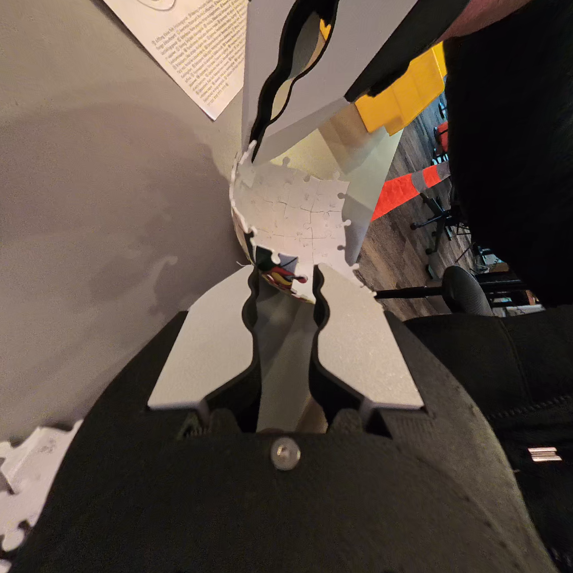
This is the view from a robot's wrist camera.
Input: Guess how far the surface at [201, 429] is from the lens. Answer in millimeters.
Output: Approximately 64 mm
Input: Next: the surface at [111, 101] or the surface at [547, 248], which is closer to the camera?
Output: The surface at [111, 101]
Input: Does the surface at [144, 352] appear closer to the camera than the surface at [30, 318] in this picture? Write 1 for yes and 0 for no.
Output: 1
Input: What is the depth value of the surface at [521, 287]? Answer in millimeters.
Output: Approximately 508 mm
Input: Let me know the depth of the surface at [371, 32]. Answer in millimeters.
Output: Approximately 97 mm
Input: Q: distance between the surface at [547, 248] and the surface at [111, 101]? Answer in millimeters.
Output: Approximately 400 mm
